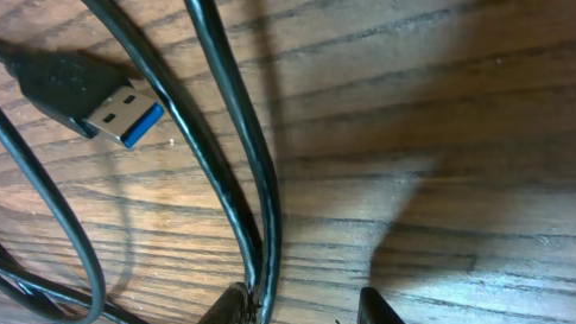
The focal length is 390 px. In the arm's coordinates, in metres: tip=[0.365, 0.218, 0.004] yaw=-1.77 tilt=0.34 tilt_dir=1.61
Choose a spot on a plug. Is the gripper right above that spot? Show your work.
Plug: at (78, 89)
Going straight down, the gripper lands at: (324, 272)
Error right in the picture ~ -0.060 m
Error up in the picture ~ 0.047 m
Picture right, in the arm's axes = (cos(yaw), sin(yaw)) = (cos(-1.77), sin(-1.77)) = (-0.198, -0.980)
Picture up, in the arm's axes = (-sin(yaw), cos(yaw)) = (0.980, -0.198)
Move = error right * picture right + error up * picture up = -0.060 * (-0.198, -0.980) + 0.047 * (0.980, -0.198) = (0.058, 0.049) m
Target = tip + move = (0.365, 0.218) + (0.058, 0.049) = (0.423, 0.267) m
Length of the move = sqrt(0.058**2 + 0.049**2) = 0.076 m
Lined up (within 0.02 m)? 0.076 >= 0.02, so no
